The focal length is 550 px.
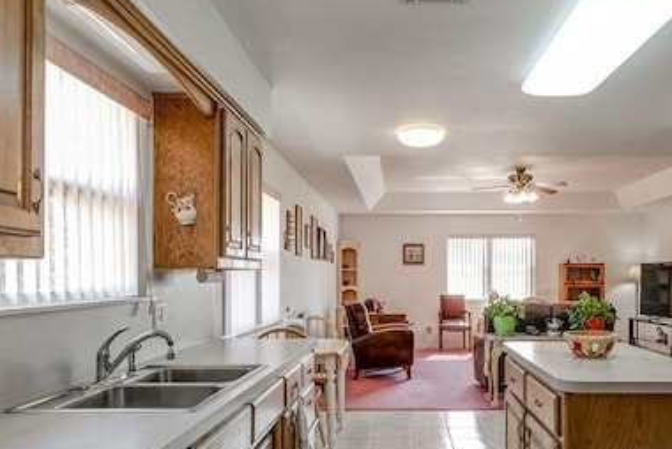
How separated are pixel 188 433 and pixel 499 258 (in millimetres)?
9384

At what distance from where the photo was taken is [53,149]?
221 cm

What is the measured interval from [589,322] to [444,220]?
7.67 meters

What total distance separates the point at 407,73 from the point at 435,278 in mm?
7559

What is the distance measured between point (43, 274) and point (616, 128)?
3.98m

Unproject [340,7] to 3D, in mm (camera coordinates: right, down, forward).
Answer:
(32, -907, 2421)

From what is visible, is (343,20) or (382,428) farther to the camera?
(382,428)

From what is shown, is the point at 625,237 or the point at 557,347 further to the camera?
the point at 625,237

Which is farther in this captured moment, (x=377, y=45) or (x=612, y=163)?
(x=612, y=163)

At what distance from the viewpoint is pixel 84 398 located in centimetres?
193

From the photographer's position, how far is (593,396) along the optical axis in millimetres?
1904

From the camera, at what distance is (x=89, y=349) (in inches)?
87.2

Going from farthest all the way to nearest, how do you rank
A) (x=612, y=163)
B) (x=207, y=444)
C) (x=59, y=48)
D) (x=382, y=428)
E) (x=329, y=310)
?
1. (x=329, y=310)
2. (x=612, y=163)
3. (x=382, y=428)
4. (x=59, y=48)
5. (x=207, y=444)

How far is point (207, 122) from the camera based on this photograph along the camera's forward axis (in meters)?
2.87

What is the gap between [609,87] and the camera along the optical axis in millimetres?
3262

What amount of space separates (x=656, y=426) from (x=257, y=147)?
8.53 ft

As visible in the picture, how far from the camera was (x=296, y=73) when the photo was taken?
10.5ft

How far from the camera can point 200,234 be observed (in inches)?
110

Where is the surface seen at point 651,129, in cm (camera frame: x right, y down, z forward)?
(252, -75, 421)

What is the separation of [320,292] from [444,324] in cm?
274

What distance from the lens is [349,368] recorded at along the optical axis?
25.5 feet

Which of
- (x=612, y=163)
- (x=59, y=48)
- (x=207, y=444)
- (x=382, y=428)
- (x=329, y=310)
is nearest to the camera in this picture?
(x=207, y=444)

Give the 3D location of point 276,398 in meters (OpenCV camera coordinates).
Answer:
(-0.26, 0.79, 2.45)
